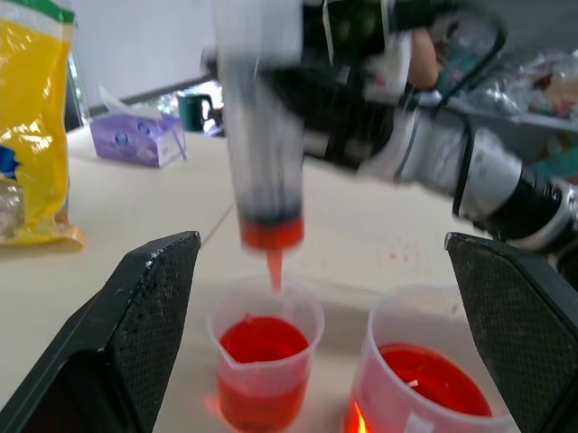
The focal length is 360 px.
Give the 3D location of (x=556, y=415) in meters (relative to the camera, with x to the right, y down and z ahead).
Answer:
(0.047, 0.034, 0.062)

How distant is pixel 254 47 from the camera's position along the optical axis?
5.98 inches

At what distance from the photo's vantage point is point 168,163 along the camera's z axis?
23.71 inches

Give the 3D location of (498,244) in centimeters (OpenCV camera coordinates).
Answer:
(5.1, 0.6, 8.6)

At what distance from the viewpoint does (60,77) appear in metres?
0.383

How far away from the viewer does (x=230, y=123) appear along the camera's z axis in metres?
0.173

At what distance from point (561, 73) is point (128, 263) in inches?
62.70

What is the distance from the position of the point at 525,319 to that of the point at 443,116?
22.0 cm

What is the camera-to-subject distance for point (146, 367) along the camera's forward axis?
6.7 cm

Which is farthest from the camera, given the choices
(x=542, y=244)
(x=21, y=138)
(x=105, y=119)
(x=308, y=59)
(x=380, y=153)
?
(x=105, y=119)

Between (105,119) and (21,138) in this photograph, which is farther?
(105,119)

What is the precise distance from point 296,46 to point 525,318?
0.139 meters

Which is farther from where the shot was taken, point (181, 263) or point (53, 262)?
point (53, 262)

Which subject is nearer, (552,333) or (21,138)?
(552,333)

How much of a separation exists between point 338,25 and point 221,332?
21.7 centimetres

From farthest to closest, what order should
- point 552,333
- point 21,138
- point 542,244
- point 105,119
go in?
point 105,119
point 21,138
point 542,244
point 552,333

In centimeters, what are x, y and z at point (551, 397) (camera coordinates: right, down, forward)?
(4.6, 3.1, 6.2)

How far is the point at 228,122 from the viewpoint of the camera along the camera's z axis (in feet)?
0.573

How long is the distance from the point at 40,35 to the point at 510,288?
47.2 centimetres

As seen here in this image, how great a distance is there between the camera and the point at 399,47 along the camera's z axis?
0.691 ft

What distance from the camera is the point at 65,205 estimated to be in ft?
1.375

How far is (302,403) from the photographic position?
10.24 inches

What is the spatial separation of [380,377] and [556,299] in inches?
5.48
